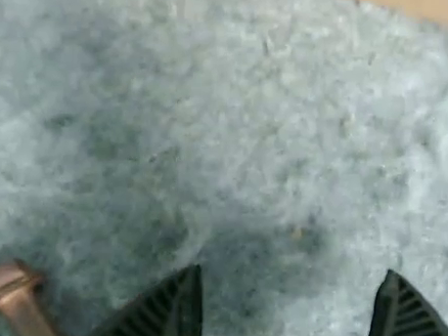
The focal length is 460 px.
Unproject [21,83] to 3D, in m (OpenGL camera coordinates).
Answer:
(-0.073, 0.030, -0.172)

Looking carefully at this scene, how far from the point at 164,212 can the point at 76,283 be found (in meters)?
0.036

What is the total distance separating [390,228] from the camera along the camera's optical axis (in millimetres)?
155

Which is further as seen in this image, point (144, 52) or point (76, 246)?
point (144, 52)

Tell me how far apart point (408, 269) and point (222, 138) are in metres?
0.077

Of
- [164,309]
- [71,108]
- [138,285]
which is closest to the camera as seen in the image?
[164,309]

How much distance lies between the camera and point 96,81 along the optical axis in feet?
0.566

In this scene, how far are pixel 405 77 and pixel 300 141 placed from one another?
4.9cm

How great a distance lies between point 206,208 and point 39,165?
0.059 metres

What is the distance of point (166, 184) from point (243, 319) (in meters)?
0.052

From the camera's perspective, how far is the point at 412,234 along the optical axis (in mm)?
155

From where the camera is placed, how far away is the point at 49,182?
0.523ft

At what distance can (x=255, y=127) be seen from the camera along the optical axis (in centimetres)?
16.7

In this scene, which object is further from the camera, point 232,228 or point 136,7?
point 136,7

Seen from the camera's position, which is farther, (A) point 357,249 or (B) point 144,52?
(B) point 144,52

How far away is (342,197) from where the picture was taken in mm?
159

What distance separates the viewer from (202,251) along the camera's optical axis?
0.497 feet

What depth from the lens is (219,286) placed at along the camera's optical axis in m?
0.148

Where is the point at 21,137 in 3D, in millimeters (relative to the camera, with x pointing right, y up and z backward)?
(-70, 10, -165)

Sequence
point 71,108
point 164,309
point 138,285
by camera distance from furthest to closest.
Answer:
point 71,108
point 138,285
point 164,309

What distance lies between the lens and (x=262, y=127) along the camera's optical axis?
16.7cm

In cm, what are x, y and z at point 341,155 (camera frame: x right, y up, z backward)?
(4.2, 0.5, -16.4)

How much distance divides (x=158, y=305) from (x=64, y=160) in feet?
0.254
